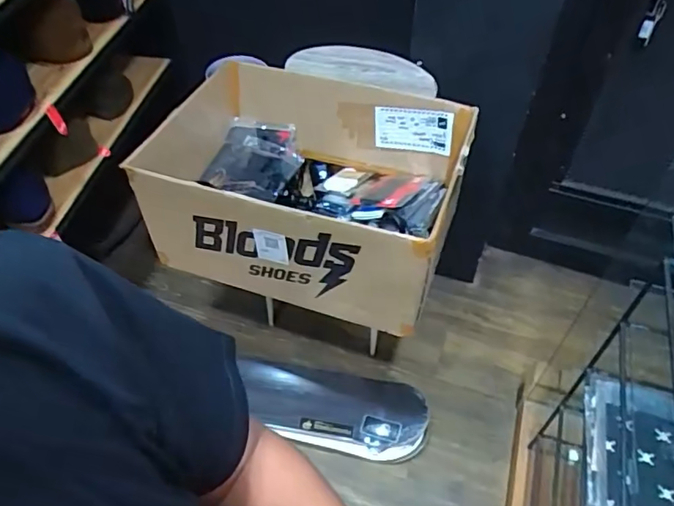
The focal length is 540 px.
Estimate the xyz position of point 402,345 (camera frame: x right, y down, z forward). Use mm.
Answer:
(221, 313, 1814)

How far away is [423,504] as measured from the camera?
56.09 inches

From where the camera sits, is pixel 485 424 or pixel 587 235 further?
pixel 587 235

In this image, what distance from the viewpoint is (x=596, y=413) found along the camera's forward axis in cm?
102.7

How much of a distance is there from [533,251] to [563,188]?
0.935 ft

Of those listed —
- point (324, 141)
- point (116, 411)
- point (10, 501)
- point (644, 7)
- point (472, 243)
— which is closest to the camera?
point (10, 501)

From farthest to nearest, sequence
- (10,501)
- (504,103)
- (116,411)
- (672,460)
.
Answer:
(504,103) > (672,460) > (116,411) > (10,501)

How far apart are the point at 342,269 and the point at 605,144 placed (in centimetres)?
84.7

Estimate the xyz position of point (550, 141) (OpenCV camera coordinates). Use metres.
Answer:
(0.598, -0.311, 1.506)

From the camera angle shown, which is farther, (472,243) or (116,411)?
(472,243)

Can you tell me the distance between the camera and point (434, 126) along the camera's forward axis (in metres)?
1.346

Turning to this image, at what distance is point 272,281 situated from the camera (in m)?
1.289

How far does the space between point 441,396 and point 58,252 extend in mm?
1468

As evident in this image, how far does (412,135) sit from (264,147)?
427mm

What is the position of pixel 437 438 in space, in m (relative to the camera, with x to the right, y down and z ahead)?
(0.290, 0.534, 1.545)

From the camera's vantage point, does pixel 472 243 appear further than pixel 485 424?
Yes

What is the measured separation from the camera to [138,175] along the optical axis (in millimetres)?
1208

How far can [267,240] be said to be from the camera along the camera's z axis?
119.0cm

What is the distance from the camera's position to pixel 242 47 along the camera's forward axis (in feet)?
5.328

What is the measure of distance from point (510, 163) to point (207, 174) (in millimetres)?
884

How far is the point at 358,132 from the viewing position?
1.476 metres

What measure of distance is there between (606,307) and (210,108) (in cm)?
141.8

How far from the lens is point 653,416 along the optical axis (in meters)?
0.969
